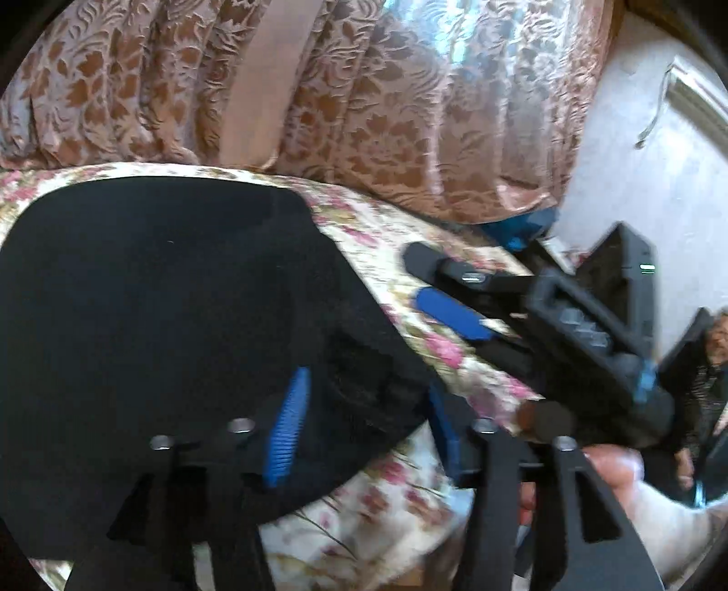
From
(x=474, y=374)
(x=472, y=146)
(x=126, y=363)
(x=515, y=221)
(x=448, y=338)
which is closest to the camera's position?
(x=126, y=363)

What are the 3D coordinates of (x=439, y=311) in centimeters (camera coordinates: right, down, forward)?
(5.2, 0.5, 19.0)

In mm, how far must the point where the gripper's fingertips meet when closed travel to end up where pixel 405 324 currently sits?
189

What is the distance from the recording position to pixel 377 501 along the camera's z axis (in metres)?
0.140

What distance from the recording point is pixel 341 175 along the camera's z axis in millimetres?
618

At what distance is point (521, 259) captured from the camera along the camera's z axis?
0.864 meters

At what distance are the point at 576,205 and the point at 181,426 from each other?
1.609 metres

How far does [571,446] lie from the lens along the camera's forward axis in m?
0.060

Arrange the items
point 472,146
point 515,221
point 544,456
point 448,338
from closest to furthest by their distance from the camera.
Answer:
1. point 544,456
2. point 448,338
3. point 472,146
4. point 515,221

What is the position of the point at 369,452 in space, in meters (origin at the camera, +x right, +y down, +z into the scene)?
(0.003, 0.095, 0.162)

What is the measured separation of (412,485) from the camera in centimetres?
15.8

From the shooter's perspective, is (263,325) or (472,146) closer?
(263,325)

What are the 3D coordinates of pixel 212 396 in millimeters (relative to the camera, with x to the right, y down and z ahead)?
(-88, 54, 139)

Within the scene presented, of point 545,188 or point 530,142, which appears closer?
point 530,142

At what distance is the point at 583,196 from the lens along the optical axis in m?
1.027

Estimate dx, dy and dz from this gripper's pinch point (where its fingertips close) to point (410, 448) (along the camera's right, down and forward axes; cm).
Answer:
(3.3, 7.0, 5.1)

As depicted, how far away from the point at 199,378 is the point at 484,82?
2.221 ft

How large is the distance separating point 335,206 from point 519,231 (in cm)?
71.7

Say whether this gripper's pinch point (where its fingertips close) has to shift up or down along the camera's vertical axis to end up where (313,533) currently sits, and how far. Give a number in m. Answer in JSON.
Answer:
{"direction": "down", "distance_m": 0.086}

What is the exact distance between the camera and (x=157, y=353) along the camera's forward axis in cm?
13.8

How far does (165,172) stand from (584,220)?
1.592 metres

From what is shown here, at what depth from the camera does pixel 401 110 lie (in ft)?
1.544

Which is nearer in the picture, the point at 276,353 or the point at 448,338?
the point at 276,353

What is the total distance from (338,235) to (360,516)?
36.9 cm

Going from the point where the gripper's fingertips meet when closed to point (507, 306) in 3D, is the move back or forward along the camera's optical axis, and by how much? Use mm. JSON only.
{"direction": "back", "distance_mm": 20}

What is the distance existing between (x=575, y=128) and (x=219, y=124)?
47.48 inches

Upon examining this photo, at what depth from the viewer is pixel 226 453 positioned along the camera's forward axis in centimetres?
6.3
